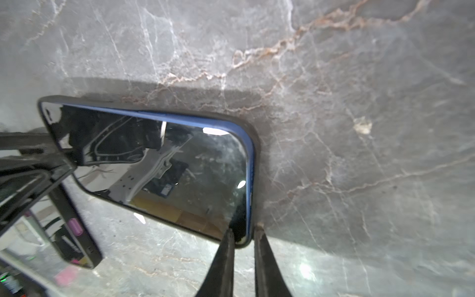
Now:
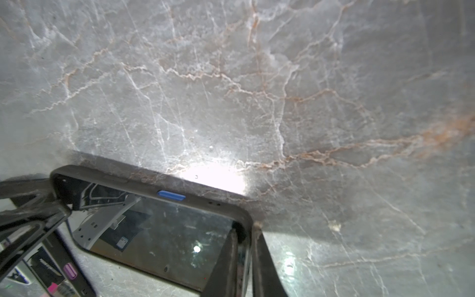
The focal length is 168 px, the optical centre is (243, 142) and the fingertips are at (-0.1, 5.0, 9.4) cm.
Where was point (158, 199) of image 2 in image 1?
[141, 115]
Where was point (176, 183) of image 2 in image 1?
[168, 100]
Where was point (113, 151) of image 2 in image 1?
[103, 73]
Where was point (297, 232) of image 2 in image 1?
[312, 145]
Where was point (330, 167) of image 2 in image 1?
[357, 32]
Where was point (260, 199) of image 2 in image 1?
[264, 103]
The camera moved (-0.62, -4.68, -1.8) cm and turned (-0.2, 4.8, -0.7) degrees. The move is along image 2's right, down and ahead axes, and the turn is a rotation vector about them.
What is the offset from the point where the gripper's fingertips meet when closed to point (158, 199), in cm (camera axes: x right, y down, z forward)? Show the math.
Same point in image 1: (141, 115)
Lens distortion: small
With the camera's turn undone = (141, 115) rotated by (0.2, -4.8, 0.7) degrees = (121, 111)
Parallax in y = 111 - 199 = -88 px
Pixels from centre = 111 - 142 = -31 px
Depth = (focal length × move down - pixels from centre × move ahead) / parallax = (168 × (-4.68) - (-31) × (-1.8)) / (-88) = (-786.24 - 55.8) / (-88) = -842.04 / (-88) = 9.6 cm
Right of the camera ≈ -4.8 cm
Down from the camera ≈ 3.0 cm
From the fingertips = (right, down, depth) - fingertips = (-4.8, 3.0, 9.6) - (-0.1, 5.0, 9.4) = (-4.7, -2.0, 0.2) cm
Between the fingers? maybe
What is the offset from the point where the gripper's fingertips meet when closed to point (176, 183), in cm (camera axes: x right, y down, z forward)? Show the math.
Same point in image 1: (168, 100)
Lens distortion: small
With the camera's turn undone = (168, 100) rotated by (0.2, -4.8, 0.7) degrees = (151, 97)
Parallax in y = 97 - 183 = -86 px
Pixels from centre = 97 - 142 = -45 px
Depth = (focal length × move down - pixels from centre × move ahead) / parallax = (168 × (-4.68) - (-45) × (-1.8)) / (-86) = (-786.24 - 81) / (-86) = -867.24 / (-86) = 10.1 cm
Right of the camera ≈ -4.1 cm
Down from the camera ≈ 2.3 cm
From the fingertips = (right, down, depth) - fingertips = (-4.1, 2.3, 10.1) - (-0.1, 5.0, 9.4) = (-4.0, -2.7, 0.7) cm
Between the fingers? no
